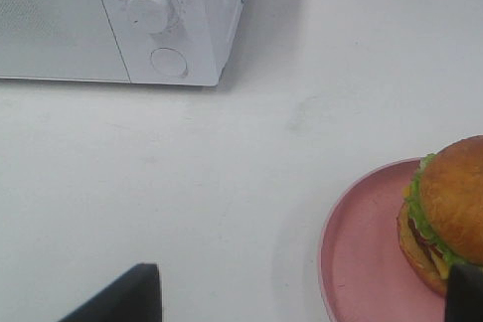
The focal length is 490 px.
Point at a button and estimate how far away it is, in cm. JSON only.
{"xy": [169, 63], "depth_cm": 49.9}
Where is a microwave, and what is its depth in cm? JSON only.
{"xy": [129, 16], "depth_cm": 44.3}
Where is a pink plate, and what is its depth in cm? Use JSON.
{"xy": [386, 316], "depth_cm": 35.9}
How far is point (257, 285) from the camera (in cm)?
38.4
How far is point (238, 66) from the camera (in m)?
0.568
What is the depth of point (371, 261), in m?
0.387
